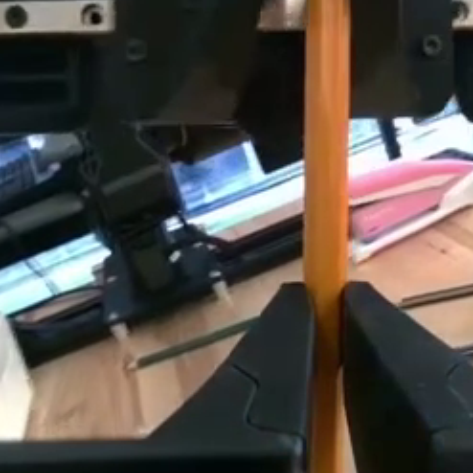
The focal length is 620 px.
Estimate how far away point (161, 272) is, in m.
0.64
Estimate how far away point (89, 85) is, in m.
0.16
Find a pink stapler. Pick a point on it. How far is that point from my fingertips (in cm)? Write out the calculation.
Where the fingertips would meet: at (331, 309), depth ~ 10.9 cm
Pink stapler: at (406, 194), depth ~ 61.4 cm
Ahead = object depth - fingertip depth = 61.4 - 10.9 = 50.5 cm
Right of the fingertips ~ 12.3 cm
Down from the fingertips ~ -2.8 cm
Distance = sqrt(ahead**2 + right**2 + down**2) = sqrt(50.5**2 + 12.3**2 + (-2.8)**2) = 52.1 cm
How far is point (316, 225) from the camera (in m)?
0.10
